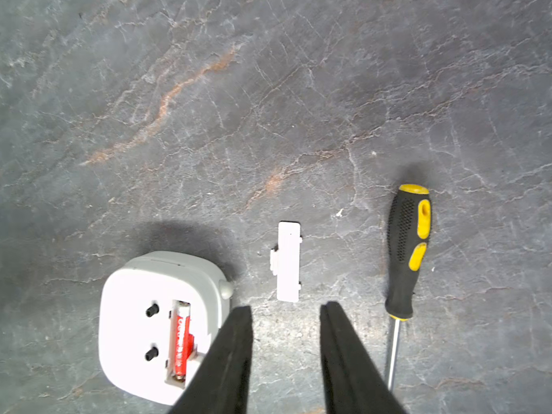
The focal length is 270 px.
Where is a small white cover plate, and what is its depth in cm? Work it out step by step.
Position in the image: (288, 261)
Edge pixels: (284, 301), (286, 221)
Apparent size = √((286 - 284)² + (301 - 221)²) = 80 px
True size ≈ 5.9 cm
Distance from the camera = focal length × true size / apparent size = 270 × 5.9 / 80 = 19.9 cm
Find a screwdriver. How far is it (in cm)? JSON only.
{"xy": [405, 257], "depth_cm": 17.4}
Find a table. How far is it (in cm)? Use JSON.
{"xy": [281, 65], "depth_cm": 21.0}
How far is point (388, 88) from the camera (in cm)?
19.4
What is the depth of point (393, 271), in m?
0.183
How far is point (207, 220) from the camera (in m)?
0.226
